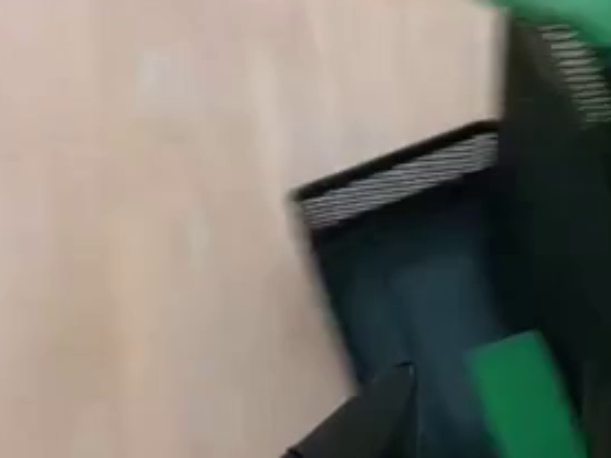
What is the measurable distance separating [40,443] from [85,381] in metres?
0.020

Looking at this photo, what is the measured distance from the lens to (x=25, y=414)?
0.211 m

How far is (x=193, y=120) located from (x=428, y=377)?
0.108 metres

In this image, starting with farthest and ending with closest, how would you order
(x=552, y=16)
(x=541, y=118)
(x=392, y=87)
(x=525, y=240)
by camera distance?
(x=392, y=87) > (x=525, y=240) > (x=541, y=118) > (x=552, y=16)

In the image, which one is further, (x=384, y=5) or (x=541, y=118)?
(x=384, y=5)

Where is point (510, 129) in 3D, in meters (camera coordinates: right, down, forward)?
(0.047, -0.023, 0.160)

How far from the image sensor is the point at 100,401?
0.682ft

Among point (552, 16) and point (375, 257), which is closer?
point (552, 16)

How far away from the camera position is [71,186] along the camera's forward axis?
0.232 meters

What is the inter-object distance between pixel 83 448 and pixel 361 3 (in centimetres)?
15.6

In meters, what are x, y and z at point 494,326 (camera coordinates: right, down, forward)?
(0.051, 0.026, 0.186)

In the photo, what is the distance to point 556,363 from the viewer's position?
0.174 metres

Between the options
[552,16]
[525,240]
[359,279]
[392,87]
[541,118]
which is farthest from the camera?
[392,87]

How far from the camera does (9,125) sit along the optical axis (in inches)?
9.58

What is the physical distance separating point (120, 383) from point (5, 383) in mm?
33

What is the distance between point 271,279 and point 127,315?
0.042 meters

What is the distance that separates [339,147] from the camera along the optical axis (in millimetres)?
217

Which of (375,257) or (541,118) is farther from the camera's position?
(375,257)

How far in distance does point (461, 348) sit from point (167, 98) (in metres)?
0.121

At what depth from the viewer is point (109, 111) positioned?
238 millimetres

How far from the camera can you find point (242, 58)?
0.769 ft

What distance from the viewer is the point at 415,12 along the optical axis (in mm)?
227

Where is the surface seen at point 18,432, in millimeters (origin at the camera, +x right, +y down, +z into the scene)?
(-78, 57, 210)
